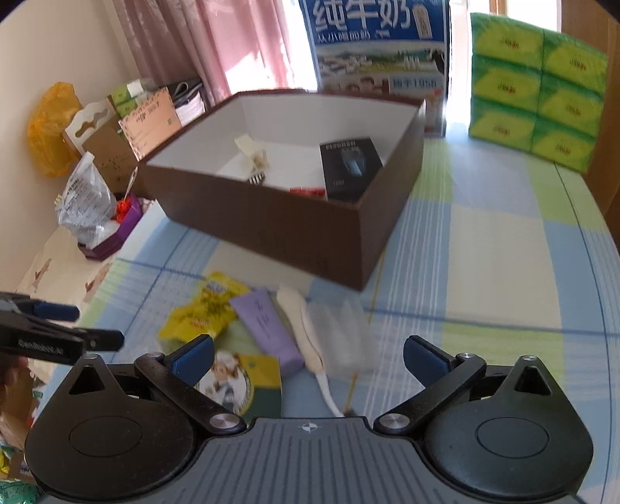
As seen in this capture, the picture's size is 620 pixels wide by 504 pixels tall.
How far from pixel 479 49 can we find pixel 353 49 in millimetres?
219

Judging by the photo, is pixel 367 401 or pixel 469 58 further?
pixel 469 58

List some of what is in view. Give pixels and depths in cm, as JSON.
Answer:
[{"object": "brown box", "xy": [279, 229], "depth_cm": 28.4}, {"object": "black carton", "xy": [349, 167], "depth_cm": 35.8}]

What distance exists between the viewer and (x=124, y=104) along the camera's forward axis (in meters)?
1.00

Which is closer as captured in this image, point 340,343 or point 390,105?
point 340,343

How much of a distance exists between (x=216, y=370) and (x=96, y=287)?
827mm

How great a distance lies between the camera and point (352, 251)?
249mm

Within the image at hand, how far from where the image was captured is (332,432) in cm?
5.4

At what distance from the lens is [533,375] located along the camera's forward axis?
6.7 centimetres

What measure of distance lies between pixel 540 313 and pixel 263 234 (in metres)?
0.32

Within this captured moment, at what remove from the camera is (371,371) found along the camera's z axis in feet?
0.82

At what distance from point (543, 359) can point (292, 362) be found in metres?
0.25

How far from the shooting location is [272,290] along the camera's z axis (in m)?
0.32

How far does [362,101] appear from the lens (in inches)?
14.43

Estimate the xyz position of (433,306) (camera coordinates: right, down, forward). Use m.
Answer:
(0.126, 0.040, 0.275)

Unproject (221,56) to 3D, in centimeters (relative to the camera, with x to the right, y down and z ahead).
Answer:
(-45.8, -109.4, 115.9)

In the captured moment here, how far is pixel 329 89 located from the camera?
0.38m
